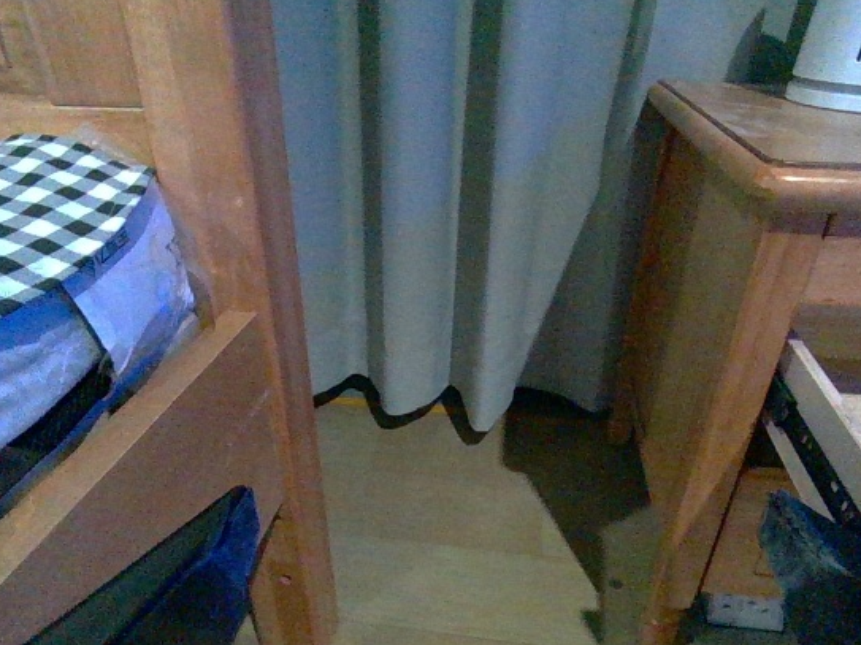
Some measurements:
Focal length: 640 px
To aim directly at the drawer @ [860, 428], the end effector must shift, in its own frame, down.
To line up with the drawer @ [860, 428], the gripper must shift right.
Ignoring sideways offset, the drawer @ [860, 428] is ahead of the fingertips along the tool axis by 0.212m.
